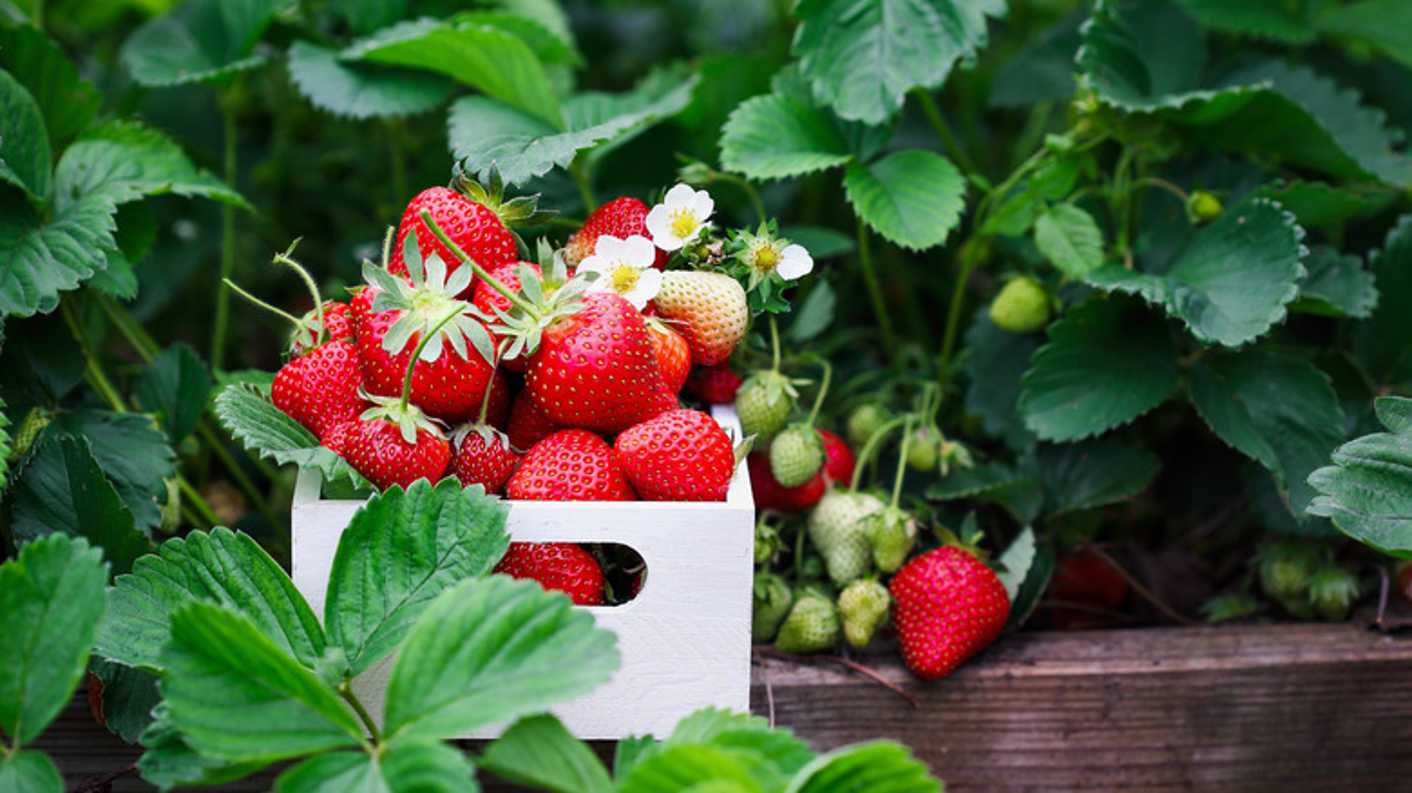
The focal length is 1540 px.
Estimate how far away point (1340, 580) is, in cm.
54.1
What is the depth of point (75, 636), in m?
0.373
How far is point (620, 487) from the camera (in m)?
0.436
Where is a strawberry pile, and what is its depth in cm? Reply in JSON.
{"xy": [529, 355], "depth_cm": 43.2}
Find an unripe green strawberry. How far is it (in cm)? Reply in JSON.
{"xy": [844, 533], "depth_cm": 51.1}
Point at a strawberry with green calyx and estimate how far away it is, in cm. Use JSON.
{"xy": [581, 353], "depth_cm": 42.6}
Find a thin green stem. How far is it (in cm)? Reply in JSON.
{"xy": [225, 252], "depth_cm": 61.4}
